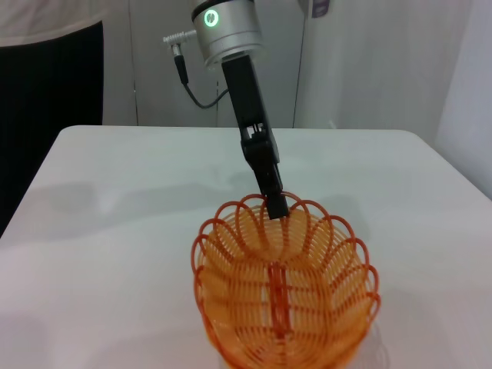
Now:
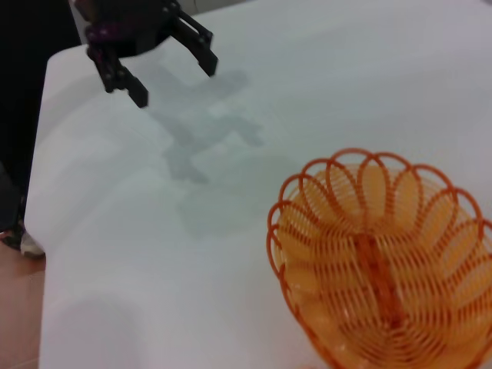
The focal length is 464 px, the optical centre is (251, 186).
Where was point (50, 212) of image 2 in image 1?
[5, 281]
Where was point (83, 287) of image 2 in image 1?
out of view
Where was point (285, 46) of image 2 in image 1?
[285, 179]
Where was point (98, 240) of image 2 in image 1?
[42, 325]
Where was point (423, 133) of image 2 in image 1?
[396, 302]
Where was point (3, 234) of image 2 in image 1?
out of view
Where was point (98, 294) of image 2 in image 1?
out of view
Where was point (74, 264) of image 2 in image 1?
[9, 344]
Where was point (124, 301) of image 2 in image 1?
out of view
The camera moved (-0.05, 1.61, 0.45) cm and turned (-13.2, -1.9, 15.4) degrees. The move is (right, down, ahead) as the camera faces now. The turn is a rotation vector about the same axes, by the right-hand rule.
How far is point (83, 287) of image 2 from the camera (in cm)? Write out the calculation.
Same point in image 1: out of view, so can't triangulate
Depth by eye: about 38.2 cm
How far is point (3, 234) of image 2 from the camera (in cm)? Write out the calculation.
Same point in image 1: out of view, so can't triangulate
Depth by eye: about 147.3 cm
